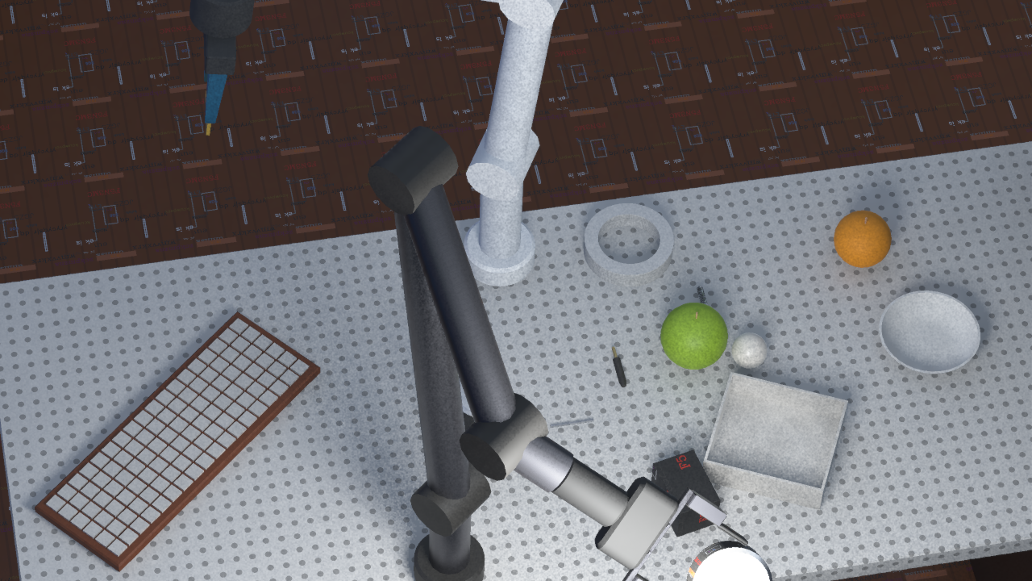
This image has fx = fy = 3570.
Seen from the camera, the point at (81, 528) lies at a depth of 4.09 meters.
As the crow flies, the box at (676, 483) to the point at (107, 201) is 1.72 meters.
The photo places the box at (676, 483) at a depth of 4.11 meters.
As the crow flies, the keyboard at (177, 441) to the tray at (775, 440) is 0.70 meters.
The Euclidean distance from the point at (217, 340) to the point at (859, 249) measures 0.78 meters.
